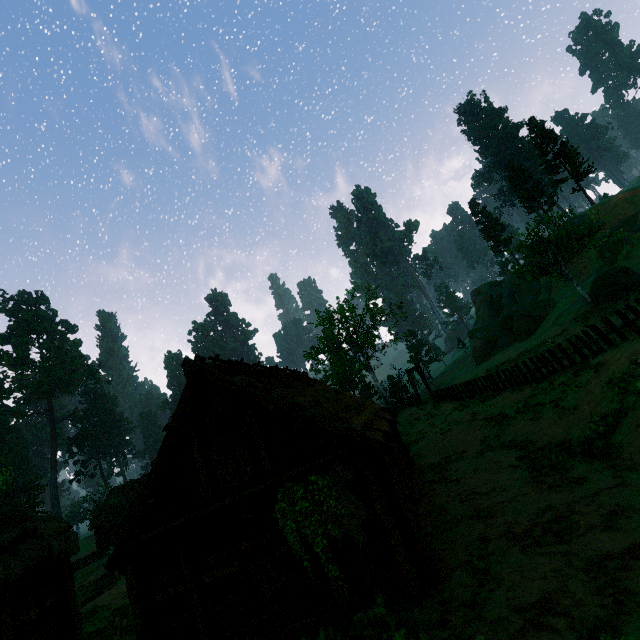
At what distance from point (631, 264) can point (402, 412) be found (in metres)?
29.3

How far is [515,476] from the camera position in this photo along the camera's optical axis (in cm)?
1173

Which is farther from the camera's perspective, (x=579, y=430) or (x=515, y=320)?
(x=515, y=320)

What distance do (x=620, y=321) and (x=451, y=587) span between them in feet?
83.4

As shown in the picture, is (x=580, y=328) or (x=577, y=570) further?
(x=580, y=328)

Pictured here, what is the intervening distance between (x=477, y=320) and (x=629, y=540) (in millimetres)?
58119

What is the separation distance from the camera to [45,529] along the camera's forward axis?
10664 millimetres

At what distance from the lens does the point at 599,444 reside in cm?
1092

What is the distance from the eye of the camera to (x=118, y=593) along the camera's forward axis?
56.9ft

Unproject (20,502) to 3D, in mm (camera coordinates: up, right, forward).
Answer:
(-19694, -32319, 34531)

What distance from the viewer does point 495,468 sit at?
524 inches

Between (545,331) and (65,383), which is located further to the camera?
(65,383)

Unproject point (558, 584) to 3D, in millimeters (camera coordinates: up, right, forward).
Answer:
(-5124, 4620, 6199)

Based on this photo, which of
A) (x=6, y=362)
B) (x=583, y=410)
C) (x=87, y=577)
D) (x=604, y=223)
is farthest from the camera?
(x=6, y=362)

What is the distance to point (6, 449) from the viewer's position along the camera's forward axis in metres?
63.3

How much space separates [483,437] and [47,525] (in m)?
19.2

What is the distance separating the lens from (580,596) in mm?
5734

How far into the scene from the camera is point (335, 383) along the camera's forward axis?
63.4m

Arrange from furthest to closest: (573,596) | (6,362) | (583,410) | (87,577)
(6,362) > (87,577) > (583,410) > (573,596)

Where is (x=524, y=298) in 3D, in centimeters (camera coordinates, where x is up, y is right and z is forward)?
(347, 3297, 5159)

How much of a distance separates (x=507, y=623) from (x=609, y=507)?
4.19 metres

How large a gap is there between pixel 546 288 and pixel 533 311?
28.6 feet

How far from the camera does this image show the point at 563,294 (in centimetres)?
4197
